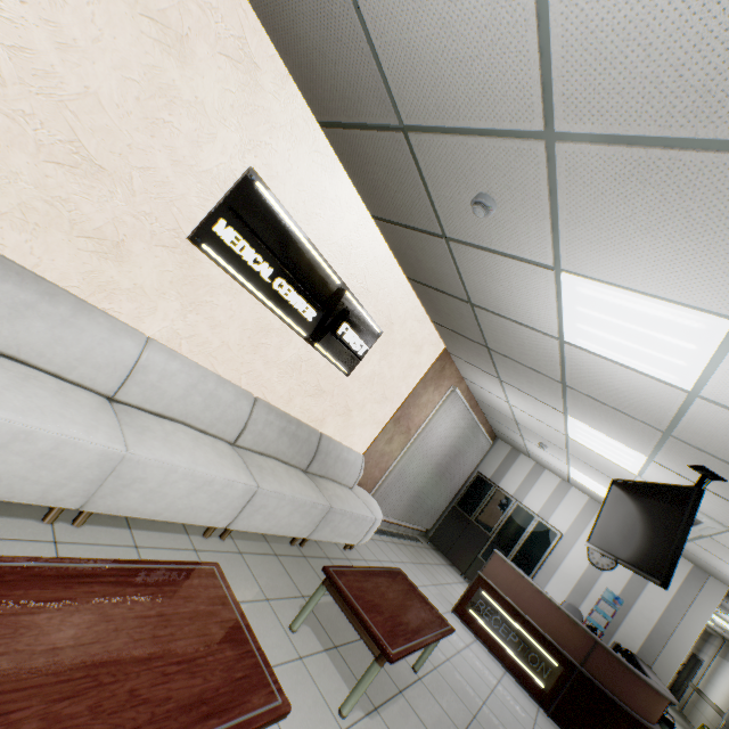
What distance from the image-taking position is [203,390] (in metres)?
3.17

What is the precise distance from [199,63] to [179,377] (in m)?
2.19

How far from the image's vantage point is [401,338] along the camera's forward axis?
512 centimetres

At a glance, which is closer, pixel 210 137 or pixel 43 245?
pixel 43 245

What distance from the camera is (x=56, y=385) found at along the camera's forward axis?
2.23m

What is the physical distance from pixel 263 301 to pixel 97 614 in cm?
254

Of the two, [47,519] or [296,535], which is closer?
[47,519]

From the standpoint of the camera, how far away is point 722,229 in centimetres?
160

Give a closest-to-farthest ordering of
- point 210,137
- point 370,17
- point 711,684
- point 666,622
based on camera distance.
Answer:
point 370,17 → point 210,137 → point 666,622 → point 711,684

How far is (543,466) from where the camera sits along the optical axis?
9016mm

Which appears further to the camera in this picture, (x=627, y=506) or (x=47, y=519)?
(x=627, y=506)

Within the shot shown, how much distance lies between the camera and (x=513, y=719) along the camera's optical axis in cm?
409

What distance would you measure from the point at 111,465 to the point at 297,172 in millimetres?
2598

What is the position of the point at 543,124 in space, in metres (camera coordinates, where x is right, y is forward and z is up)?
(0.86, 1.75, 1.15)

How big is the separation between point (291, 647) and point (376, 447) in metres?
3.44

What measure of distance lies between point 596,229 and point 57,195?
125 inches

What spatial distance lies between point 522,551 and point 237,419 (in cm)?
756

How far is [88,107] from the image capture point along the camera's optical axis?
212cm

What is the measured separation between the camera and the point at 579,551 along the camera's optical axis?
26.6 feet

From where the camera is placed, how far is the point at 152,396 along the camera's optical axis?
9.26 feet

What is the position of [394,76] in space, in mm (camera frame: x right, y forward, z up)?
(173, 2084, 1644)

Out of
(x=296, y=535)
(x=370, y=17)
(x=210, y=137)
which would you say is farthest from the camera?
(x=296, y=535)

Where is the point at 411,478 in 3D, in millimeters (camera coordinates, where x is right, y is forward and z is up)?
(933, 7191, -2259)
